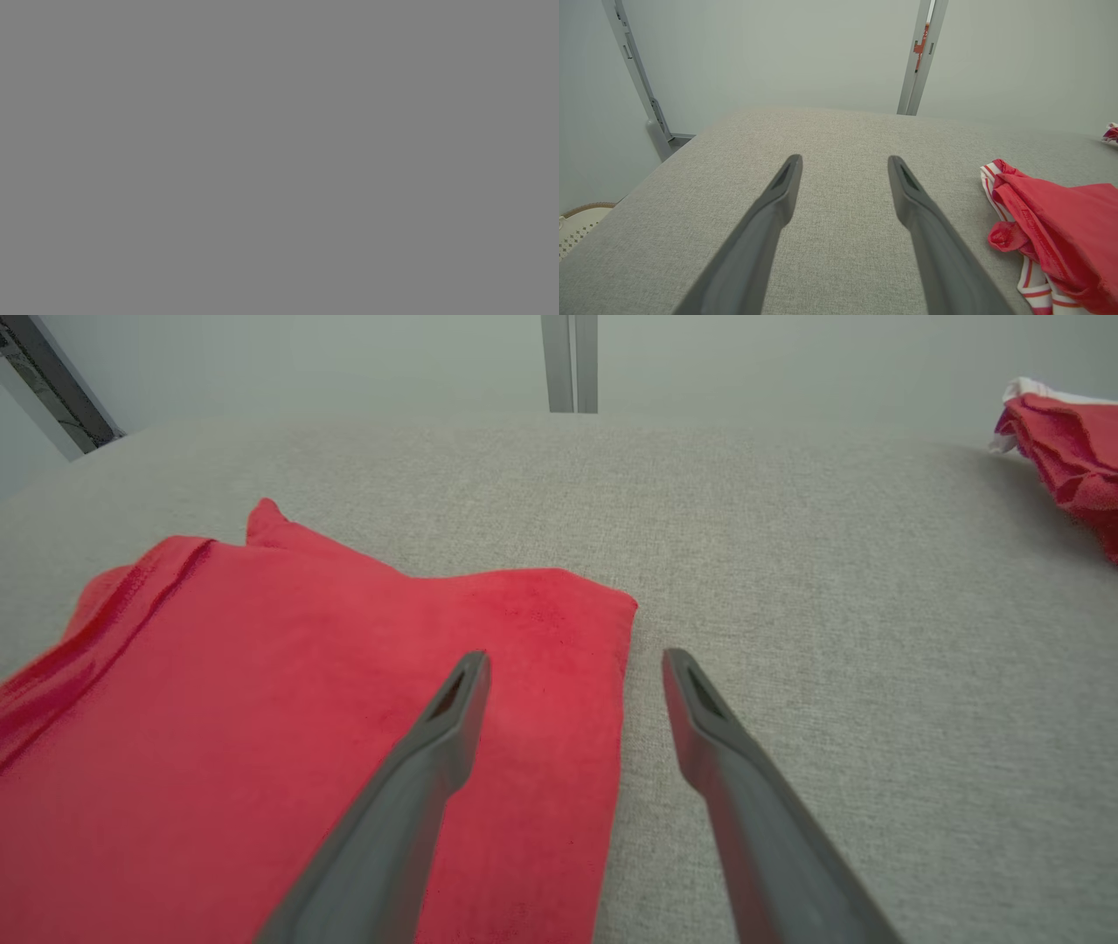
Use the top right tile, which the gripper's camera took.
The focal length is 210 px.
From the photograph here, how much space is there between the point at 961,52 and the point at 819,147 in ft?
2.101

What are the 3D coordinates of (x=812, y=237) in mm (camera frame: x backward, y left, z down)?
(-222, 27, 91)

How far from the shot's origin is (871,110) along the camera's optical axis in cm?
82.0

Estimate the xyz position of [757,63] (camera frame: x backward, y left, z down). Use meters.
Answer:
(-0.754, 0.286, -0.310)

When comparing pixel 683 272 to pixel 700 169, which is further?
pixel 700 169

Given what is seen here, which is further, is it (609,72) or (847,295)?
(609,72)

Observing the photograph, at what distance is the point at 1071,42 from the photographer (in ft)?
2.114

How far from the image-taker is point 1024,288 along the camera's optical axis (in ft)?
0.618

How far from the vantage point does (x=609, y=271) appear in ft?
0.590

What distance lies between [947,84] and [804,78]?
0.514 meters

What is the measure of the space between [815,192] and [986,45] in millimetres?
763

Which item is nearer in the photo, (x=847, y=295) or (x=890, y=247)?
(x=847, y=295)

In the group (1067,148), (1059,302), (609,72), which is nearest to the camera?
(1059,302)

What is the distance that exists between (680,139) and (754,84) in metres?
0.482

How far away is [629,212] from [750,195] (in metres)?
0.140

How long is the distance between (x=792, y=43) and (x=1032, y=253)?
0.771 m

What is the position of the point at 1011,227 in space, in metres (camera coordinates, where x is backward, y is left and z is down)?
(-0.207, -0.174, 0.077)

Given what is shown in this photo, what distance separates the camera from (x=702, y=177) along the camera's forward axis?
0.291m

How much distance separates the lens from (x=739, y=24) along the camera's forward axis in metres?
0.687

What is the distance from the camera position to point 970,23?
25.45 inches

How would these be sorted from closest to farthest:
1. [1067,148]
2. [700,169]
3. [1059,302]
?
[1059,302]
[700,169]
[1067,148]

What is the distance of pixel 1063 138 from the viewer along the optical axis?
456mm

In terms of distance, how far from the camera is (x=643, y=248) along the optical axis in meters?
0.201
